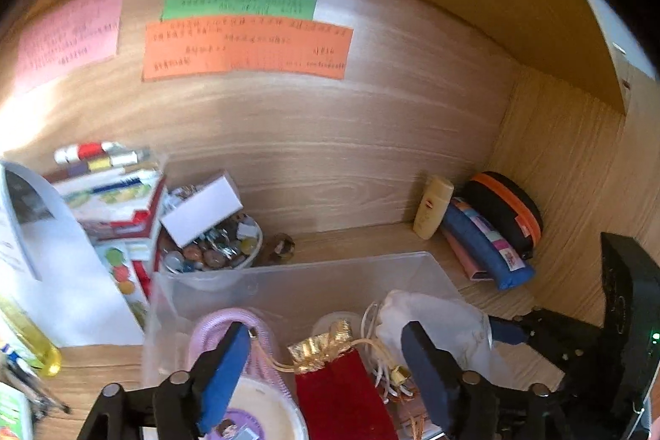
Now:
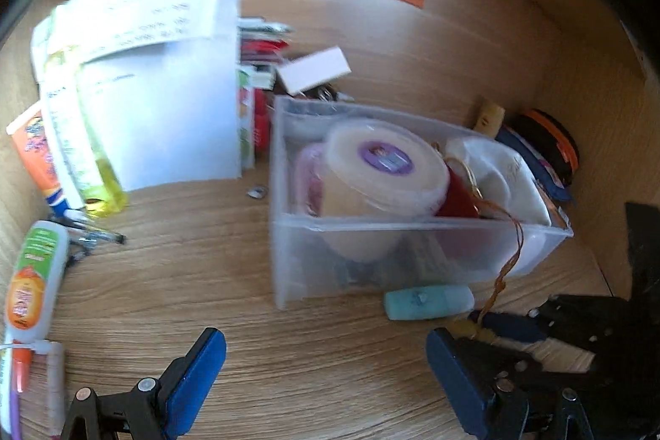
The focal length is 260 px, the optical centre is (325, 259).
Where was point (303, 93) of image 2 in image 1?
[194, 241]
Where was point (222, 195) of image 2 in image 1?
[135, 369]
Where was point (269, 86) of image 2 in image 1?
[148, 256]
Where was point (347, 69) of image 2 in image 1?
[239, 205]
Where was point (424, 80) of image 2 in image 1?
[351, 170]
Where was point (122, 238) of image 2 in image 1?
[66, 407]
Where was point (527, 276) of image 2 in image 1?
hidden
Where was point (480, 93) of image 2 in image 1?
[423, 167]
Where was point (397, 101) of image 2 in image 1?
[320, 202]
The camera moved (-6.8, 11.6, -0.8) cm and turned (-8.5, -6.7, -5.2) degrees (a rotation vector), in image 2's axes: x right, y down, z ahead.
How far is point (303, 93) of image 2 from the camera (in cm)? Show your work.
Match in image 1: (194, 241)
Lens distortion: too large to triangulate
Depth by eye ≈ 23.2 cm
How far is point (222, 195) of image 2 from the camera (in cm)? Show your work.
Match in image 1: (135, 369)
Lens distortion: too large to triangulate
Depth by eye ≈ 21.7 cm
